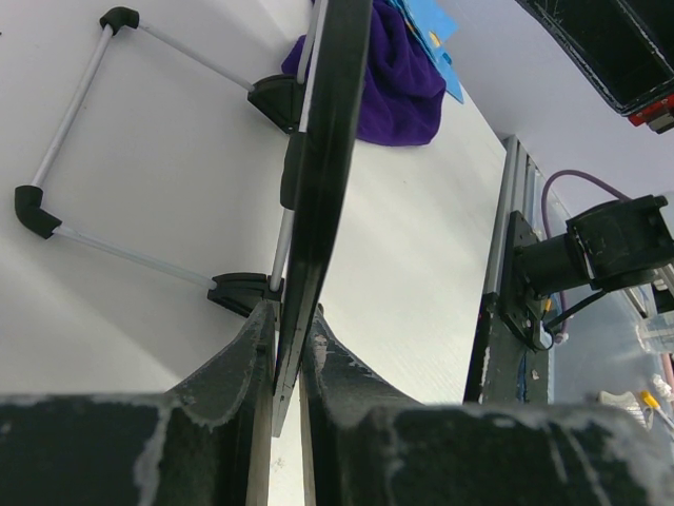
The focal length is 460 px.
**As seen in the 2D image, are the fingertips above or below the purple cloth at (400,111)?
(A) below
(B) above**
(A) below

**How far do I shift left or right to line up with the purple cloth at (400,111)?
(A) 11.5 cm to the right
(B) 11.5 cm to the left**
(A) 11.5 cm to the right

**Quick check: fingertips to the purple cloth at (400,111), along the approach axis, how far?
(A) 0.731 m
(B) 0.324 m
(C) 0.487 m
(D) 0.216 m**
(B) 0.324 m

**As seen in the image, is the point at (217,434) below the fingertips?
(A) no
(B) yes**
(B) yes

